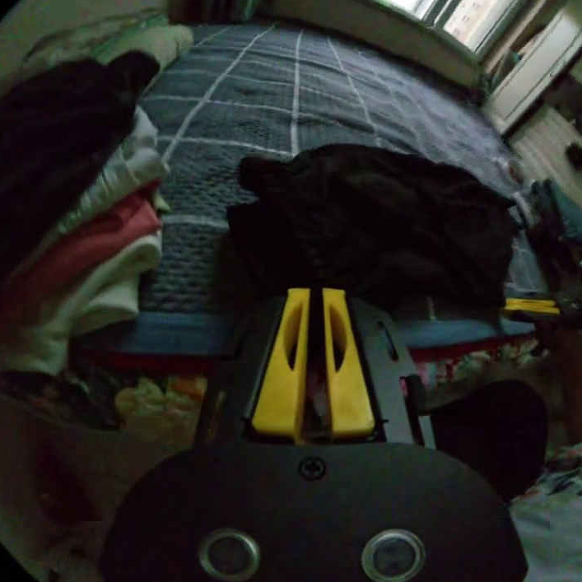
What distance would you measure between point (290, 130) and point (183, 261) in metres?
0.375

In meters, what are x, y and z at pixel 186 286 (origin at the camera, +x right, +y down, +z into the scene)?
(-0.120, -0.005, 0.255)

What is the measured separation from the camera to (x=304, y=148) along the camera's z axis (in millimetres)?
419

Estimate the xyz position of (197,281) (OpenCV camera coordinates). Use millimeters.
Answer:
(-110, -11, 262)

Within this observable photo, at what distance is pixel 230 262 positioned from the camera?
11.16 inches

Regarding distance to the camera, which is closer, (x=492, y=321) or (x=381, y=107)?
(x=492, y=321)

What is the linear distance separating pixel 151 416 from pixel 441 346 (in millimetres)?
425

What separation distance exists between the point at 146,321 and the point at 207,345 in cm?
7.3

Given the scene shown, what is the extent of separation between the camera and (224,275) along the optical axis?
27.4 cm

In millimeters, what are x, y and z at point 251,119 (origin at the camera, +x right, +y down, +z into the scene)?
(-94, -368, 423)

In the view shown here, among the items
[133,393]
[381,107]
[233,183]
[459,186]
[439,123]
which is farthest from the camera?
[439,123]

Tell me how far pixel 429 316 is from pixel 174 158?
50.2 cm

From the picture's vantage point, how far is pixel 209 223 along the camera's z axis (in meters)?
0.295

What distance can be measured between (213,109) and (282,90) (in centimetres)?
24.0

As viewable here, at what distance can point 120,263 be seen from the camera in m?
0.208

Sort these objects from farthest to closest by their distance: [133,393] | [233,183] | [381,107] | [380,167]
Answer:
1. [381,107]
2. [380,167]
3. [233,183]
4. [133,393]

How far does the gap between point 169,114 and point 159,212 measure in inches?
12.57

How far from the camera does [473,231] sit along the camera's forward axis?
0.444 m

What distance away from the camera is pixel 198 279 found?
26.3 centimetres

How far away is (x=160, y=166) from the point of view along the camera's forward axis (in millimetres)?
229

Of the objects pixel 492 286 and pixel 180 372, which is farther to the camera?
pixel 492 286

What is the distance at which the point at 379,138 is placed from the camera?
1.726 ft

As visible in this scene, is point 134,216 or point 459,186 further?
point 459,186
